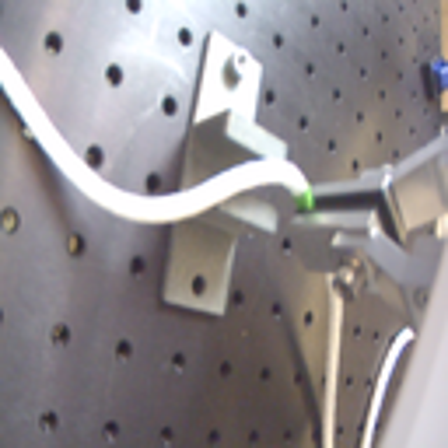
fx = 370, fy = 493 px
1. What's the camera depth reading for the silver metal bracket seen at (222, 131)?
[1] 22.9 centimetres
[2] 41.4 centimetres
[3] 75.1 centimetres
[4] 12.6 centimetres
[4]
